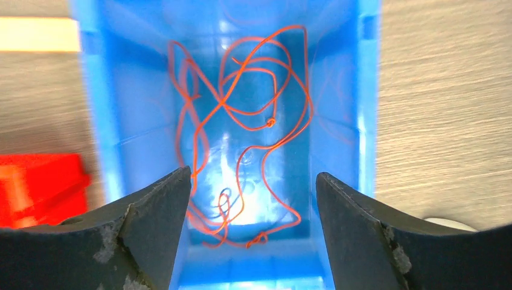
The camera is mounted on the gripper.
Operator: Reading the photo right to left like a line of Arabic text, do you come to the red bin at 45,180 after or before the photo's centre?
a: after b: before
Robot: a
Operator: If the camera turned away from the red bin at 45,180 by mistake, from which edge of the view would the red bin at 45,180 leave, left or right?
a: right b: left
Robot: b
